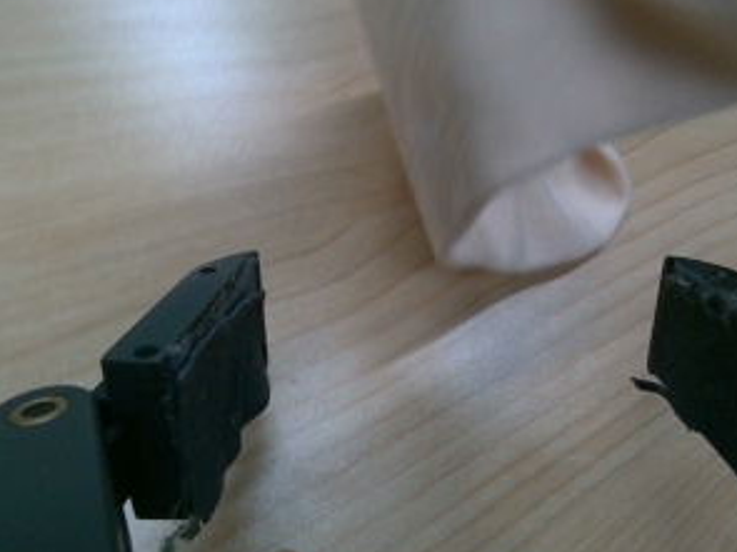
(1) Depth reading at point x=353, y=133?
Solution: 16 centimeters
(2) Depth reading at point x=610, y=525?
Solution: 10 centimeters
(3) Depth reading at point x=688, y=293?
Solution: 8 centimeters
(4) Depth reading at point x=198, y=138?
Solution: 15 centimeters
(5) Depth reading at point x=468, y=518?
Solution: 10 centimeters
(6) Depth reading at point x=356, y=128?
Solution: 16 centimeters
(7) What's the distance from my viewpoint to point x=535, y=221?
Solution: 15 centimeters
